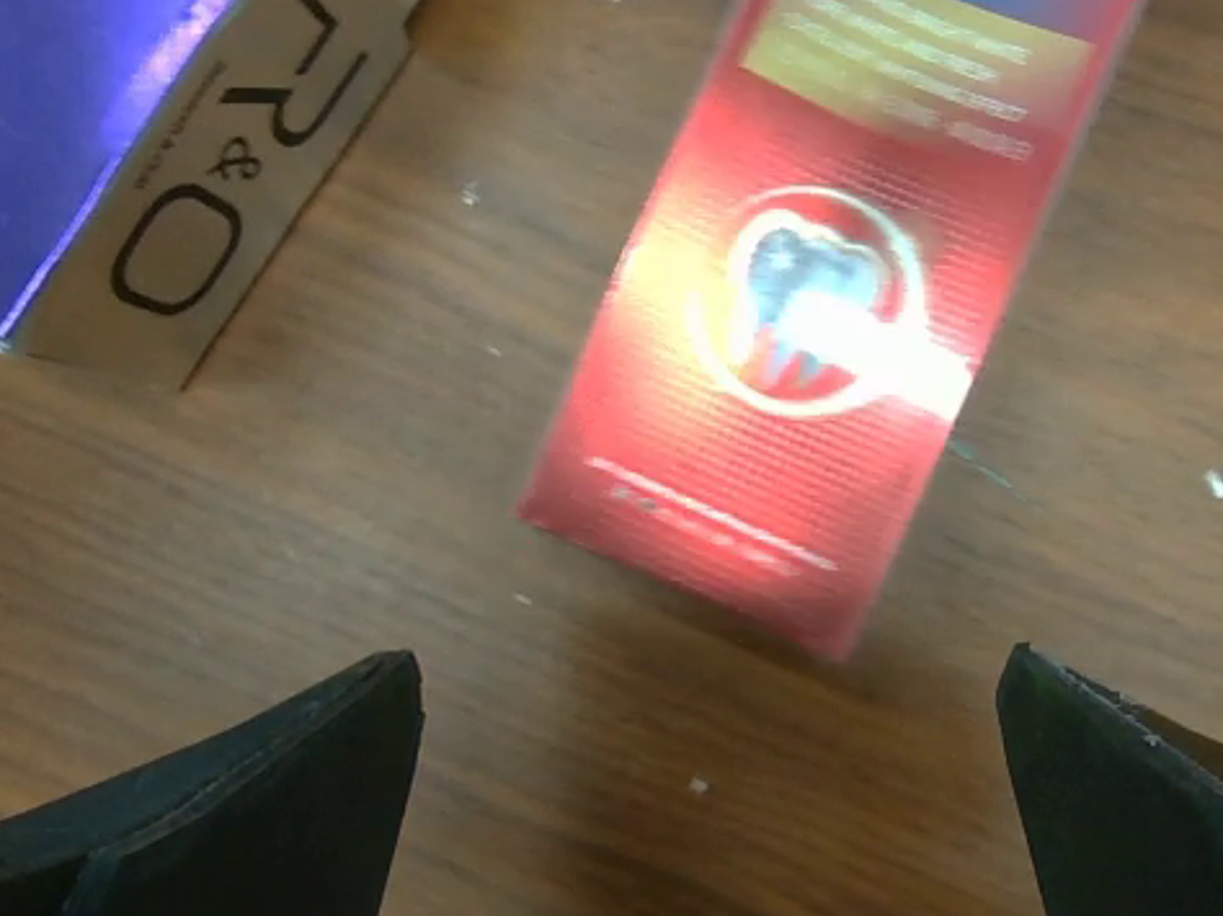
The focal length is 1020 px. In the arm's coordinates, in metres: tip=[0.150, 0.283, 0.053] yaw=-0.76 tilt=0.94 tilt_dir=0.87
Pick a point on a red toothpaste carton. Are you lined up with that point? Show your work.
Red toothpaste carton: at (808, 295)
Where the gripper would land if it went straight down: (728, 663)
Error right in the image ≈ 0.016 m
Error up in the image ≈ 0.056 m
Image right, in the arm's axes = (cos(yaw), sin(yaw)) = (cos(-0.76), sin(-0.76)) = (0.725, -0.689)
Image up, in the arm's axes = (-sin(yaw), cos(yaw)) = (0.689, 0.725)
Move = error right · image right + error up · image up = 0.016 · (0.725, -0.689) + 0.056 · (0.689, 0.725) = (0.050, 0.030) m
Target = tip + move = (0.150, 0.283) + (0.050, 0.030) = (0.200, 0.313) m
Distance to move = √(0.050² + 0.030²) = 0.058 m
Lined up (within 0.02 m)? 0.058 ≥ 0.02, so no
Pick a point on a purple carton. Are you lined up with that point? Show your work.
Purple carton: at (119, 101)
Where the gripper would land if it went straight down: (728, 663)
Error right in the image ≈ -0.089 m
Error up in the image ≈ 0.086 m
Image right, in the arm's axes = (cos(yaw), sin(yaw)) = (cos(-0.76), sin(-0.76)) = (0.725, -0.689)
Image up, in the arm's axes = (-sin(yaw), cos(yaw)) = (0.689, 0.725)
Move = error right · image right + error up · image up = -0.089 · (0.725, -0.689) + 0.086 · (0.689, 0.725) = (-0.005, 0.124) m
Target = tip + move = (0.150, 0.283) + (-0.005, 0.124) = (0.145, 0.407) m
Distance to move = √((-0.005)² + 0.124²) = 0.124 m
Lined up (within 0.02 m)? 0.124 ≥ 0.02, so no
